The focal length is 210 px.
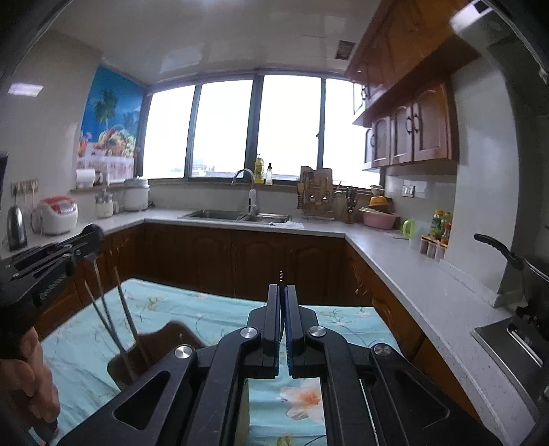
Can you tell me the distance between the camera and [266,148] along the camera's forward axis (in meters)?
1.704

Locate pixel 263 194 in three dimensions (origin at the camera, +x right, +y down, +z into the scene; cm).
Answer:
(-12.3, -33.4, 169.5)

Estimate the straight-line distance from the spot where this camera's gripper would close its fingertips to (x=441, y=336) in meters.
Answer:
0.402

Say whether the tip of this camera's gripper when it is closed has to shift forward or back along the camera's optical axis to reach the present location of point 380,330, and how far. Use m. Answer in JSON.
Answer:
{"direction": "forward", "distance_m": 0.273}

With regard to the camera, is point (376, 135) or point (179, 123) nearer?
point (376, 135)

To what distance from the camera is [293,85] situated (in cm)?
155.3

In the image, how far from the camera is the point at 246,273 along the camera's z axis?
1.271 m

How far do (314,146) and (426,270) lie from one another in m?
1.391

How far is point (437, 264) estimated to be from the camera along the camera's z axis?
27.60 inches

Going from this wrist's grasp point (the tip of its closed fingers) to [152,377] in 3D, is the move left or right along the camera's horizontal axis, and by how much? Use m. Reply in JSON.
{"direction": "left", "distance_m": 0.042}

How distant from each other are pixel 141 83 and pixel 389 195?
2.679 meters

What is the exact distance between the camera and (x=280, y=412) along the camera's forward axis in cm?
21.7

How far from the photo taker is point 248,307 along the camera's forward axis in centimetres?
48.2

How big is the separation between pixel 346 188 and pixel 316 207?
1.159 feet

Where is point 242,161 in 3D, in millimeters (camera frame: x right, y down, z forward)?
(-307, -638, 1737)

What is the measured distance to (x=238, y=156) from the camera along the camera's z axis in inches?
68.19

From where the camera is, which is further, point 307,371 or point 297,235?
point 297,235

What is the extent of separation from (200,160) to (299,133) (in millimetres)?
915

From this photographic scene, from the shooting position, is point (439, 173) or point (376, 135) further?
point (376, 135)

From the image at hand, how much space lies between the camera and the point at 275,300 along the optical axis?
10.1 centimetres

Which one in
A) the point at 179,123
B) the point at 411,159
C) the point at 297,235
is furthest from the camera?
the point at 179,123

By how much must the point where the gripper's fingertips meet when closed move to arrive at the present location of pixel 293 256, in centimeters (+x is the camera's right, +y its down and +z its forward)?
(8.7, 8.7, 110.1)

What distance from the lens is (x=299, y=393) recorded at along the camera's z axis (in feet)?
0.831

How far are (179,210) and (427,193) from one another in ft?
6.158

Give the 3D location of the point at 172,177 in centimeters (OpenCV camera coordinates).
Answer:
(-101.2, -54.8, 178.0)

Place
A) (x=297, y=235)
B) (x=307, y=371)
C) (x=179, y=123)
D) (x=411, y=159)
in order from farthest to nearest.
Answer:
1. (x=179, y=123)
2. (x=297, y=235)
3. (x=411, y=159)
4. (x=307, y=371)

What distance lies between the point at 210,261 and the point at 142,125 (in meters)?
1.668
